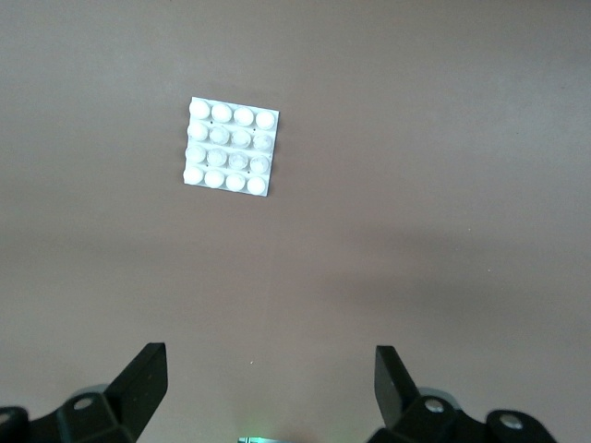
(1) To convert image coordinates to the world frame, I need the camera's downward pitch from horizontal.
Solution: Around 77 degrees
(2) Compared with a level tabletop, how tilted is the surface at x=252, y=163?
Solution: Around 3 degrees
